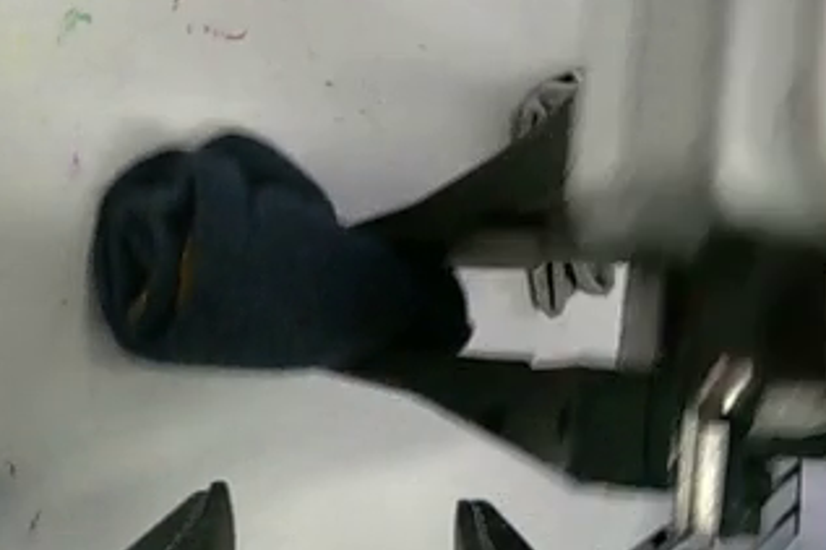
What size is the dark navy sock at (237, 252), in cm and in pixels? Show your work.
Actual size ≈ 7.2 cm
Edges: (92, 252), (413, 252)
Size in the image = 413 − 92 = 321 px
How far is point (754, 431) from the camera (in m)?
0.166
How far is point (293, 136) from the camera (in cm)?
27.0
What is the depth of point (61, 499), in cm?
22.3
